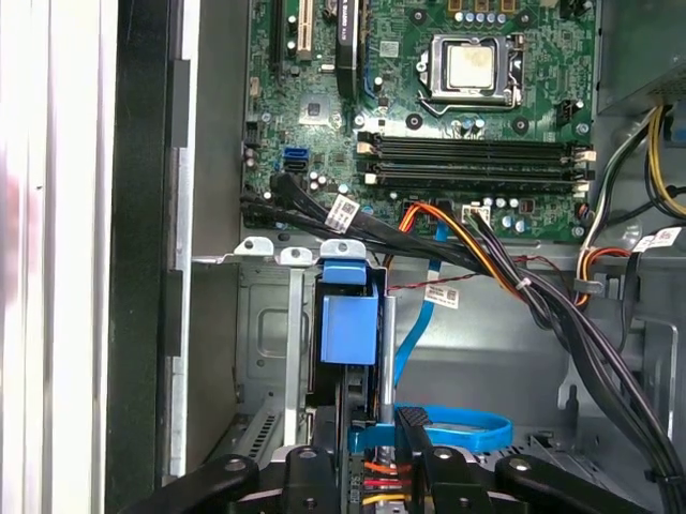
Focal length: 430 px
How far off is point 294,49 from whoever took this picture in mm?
298 millimetres
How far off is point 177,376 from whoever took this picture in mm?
156 millimetres
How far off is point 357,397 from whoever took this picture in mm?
169 millimetres
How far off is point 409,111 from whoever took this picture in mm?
302 millimetres
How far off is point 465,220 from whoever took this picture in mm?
278 millimetres
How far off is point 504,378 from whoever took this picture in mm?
320 millimetres
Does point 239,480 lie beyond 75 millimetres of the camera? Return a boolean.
true
